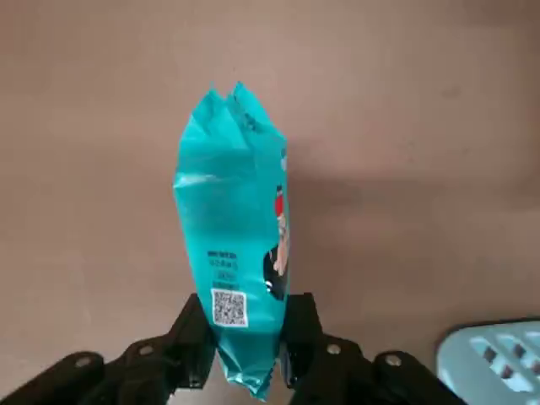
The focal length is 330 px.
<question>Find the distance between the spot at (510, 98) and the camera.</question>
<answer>216 mm</answer>
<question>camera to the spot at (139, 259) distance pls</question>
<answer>265 mm</answer>
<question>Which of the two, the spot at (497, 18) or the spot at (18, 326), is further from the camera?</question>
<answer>the spot at (18, 326)</answer>
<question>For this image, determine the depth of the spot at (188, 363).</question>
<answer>103 mm</answer>
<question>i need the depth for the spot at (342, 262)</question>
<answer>253 mm</answer>
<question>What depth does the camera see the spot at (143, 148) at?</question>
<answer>243 mm</answer>
